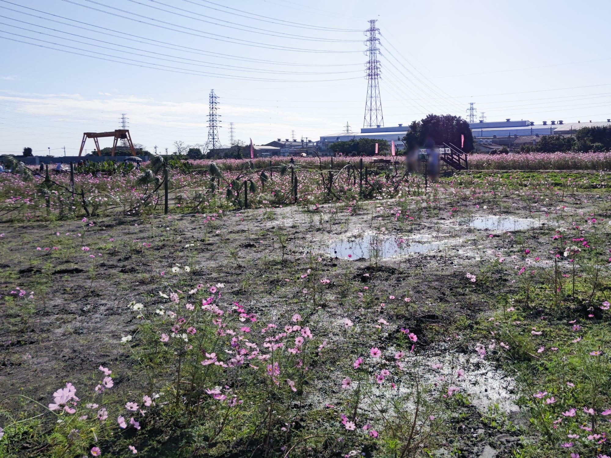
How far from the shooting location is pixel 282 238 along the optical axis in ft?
25.1

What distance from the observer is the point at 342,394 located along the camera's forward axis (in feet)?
9.44

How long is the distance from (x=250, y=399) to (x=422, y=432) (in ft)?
3.34

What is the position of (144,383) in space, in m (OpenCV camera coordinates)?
(-1.04, 1.00, 3.02)

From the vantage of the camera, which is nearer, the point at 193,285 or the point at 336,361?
the point at 336,361

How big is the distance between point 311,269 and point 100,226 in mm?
5513

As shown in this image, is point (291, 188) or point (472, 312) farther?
point (291, 188)

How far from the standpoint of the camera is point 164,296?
2982 millimetres

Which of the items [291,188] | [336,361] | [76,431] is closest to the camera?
[76,431]

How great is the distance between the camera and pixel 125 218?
10281mm

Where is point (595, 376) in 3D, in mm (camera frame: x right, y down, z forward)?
(1601, 815, 2574)

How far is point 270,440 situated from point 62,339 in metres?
2.22

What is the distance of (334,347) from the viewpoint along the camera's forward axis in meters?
3.54

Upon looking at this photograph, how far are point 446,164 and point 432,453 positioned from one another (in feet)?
87.5

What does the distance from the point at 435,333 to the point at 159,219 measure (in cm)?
787

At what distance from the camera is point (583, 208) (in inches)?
418

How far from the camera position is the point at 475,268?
18.6 feet

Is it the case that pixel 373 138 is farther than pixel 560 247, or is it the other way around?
pixel 373 138

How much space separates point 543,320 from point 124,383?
10.9 feet

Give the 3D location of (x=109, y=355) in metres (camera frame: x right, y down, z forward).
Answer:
(-1.45, 0.93, 3.45)

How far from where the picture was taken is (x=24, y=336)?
3795 millimetres

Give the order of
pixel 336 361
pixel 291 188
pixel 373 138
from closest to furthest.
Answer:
pixel 336 361
pixel 291 188
pixel 373 138

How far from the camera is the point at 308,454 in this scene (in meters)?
2.35
